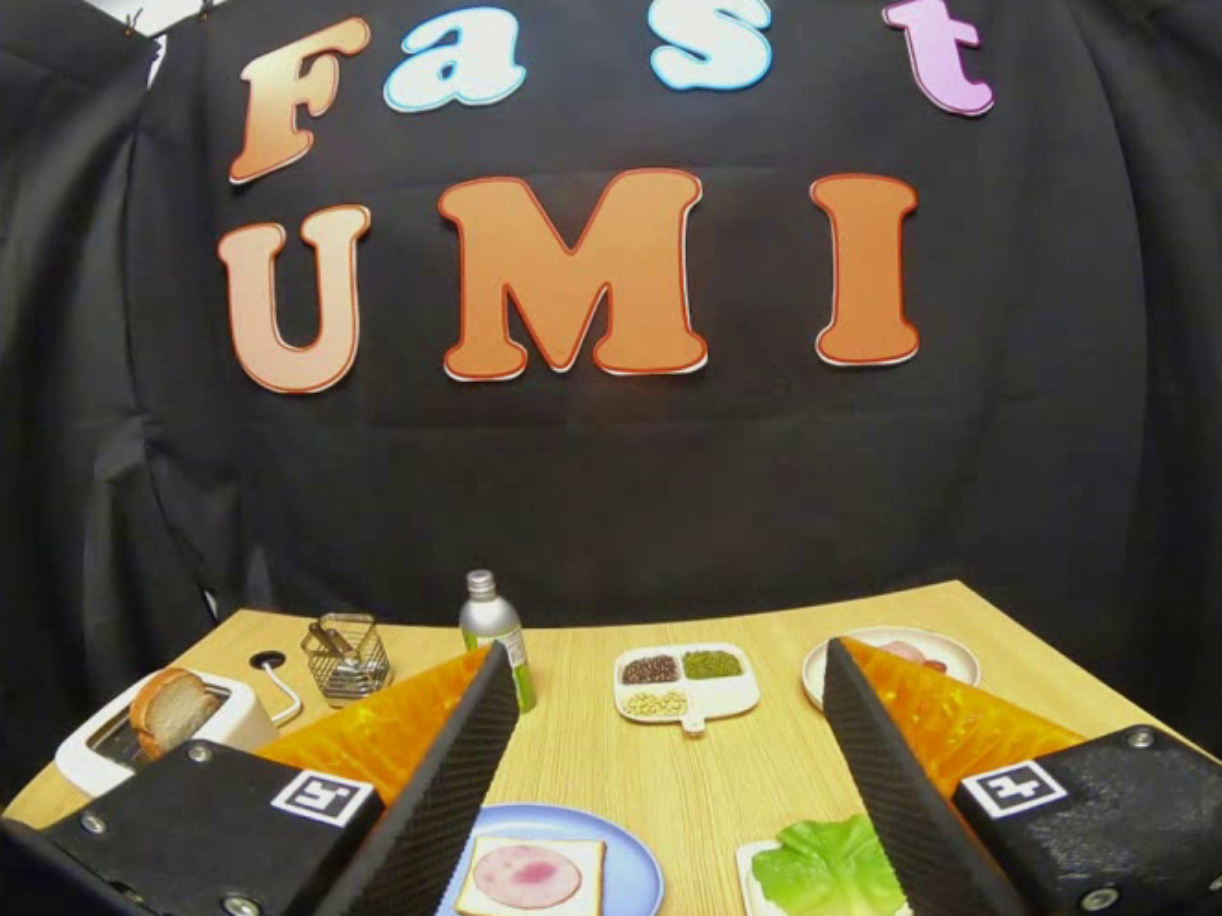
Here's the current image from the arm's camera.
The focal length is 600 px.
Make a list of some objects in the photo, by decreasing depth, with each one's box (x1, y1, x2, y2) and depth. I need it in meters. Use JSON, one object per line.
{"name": "orange letter", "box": [809, 175, 918, 367], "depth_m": 0.806}
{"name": "orange letter", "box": [217, 206, 370, 394], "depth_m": 0.783}
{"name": "orange letter", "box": [439, 170, 708, 382], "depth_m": 0.776}
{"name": "light blue letter", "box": [383, 6, 525, 112], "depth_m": 0.729}
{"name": "orange letter", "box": [229, 17, 369, 184], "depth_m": 0.727}
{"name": "white divided tray", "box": [612, 641, 759, 735], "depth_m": 0.584}
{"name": "green bottle", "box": [459, 570, 536, 711], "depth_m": 0.543}
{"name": "black wire basket", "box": [302, 612, 393, 706], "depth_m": 0.525}

